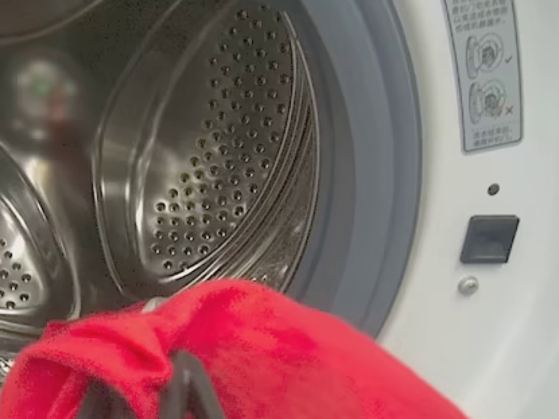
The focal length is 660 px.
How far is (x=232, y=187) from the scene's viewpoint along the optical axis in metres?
0.637

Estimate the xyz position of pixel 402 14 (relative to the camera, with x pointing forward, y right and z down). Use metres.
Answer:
(0.265, 0.043, -0.070)

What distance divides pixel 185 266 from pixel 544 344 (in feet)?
1.235

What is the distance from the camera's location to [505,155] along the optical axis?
0.969 ft

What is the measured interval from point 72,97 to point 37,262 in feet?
0.522

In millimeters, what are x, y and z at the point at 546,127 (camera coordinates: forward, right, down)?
(295, 104, -31)

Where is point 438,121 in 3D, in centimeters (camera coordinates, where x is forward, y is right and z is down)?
(28.2, 6.1, -3.3)

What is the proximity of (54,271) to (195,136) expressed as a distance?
0.187 metres

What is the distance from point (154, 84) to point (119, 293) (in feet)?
0.651

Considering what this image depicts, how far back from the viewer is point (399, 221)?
0.289m

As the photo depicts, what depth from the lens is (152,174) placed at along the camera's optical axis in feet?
2.007

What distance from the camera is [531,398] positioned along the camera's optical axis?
1.059 feet

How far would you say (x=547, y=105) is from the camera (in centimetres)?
29.1

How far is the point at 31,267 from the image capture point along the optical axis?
1.995ft

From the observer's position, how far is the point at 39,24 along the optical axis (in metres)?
0.550

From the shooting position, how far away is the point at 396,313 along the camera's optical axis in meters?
0.310

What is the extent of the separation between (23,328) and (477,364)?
1.453ft
